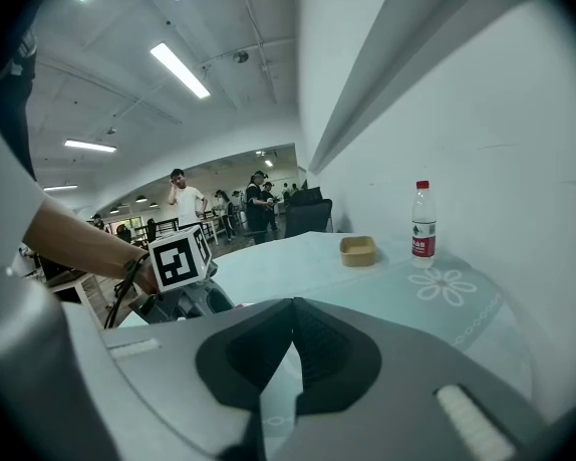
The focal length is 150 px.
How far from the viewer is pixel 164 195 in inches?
161.93

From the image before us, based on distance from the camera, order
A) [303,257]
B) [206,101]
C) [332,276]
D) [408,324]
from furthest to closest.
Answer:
[206,101]
[303,257]
[332,276]
[408,324]

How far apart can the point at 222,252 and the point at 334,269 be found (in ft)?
11.404

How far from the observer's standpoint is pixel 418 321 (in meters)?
0.183

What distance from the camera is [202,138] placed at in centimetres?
300.8

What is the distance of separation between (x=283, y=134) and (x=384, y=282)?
3512mm

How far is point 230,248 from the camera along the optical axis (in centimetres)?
368.8

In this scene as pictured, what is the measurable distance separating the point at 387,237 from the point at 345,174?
0.894 metres

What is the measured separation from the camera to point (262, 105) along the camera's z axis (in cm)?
283.2

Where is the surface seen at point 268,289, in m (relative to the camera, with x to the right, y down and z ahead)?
(-0.054, 0.162, 0.398)

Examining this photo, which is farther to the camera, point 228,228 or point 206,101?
point 228,228

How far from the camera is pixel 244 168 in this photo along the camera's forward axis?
174.30 inches

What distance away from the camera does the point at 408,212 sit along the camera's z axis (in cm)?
54.6

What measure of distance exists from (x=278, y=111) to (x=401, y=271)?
378.4cm

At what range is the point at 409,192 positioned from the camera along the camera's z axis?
515 mm

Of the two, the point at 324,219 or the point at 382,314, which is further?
the point at 324,219

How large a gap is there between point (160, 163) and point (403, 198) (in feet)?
16.249

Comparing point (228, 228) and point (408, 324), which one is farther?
point (228, 228)

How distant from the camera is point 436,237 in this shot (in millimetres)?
310

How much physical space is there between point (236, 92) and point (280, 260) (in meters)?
3.507

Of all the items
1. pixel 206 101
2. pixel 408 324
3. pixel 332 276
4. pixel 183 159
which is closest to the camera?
pixel 408 324

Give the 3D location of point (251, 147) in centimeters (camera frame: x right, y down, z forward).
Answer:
(-82.9, -185.0, 307.7)

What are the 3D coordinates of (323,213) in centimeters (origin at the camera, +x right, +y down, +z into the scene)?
(33.7, -16.2, 140.2)
